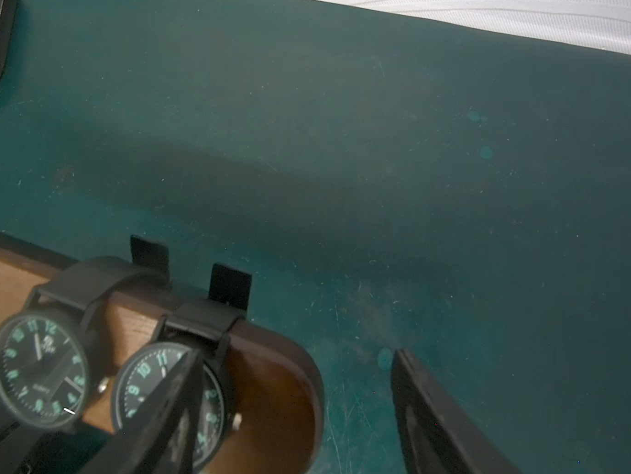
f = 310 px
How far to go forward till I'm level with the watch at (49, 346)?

0.9 cm

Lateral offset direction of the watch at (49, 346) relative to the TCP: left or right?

left

